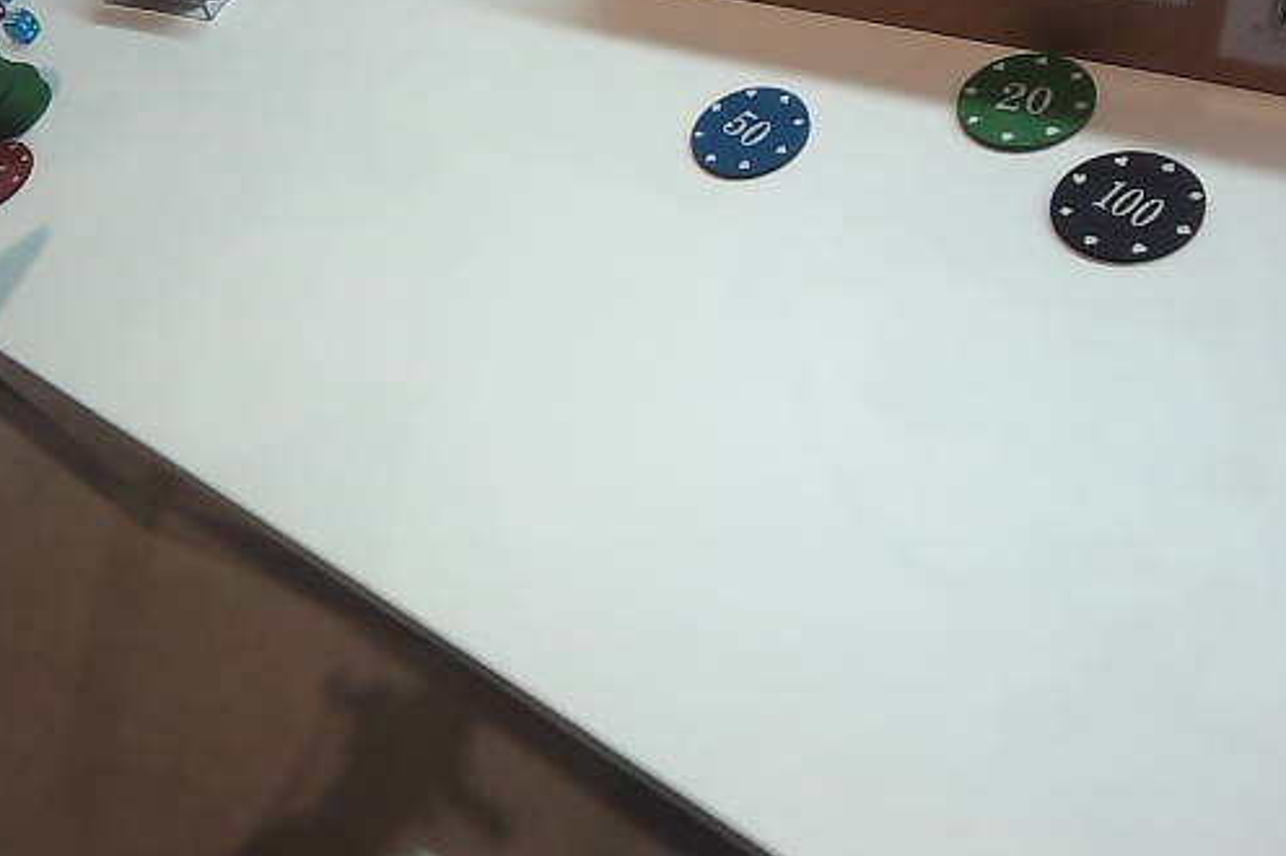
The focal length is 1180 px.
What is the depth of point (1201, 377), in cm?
29.6
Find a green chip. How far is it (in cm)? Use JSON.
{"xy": [1033, 99], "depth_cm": 35.7}
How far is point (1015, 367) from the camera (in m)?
0.313
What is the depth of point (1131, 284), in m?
0.316
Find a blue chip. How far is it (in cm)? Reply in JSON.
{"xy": [755, 130], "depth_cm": 38.5}
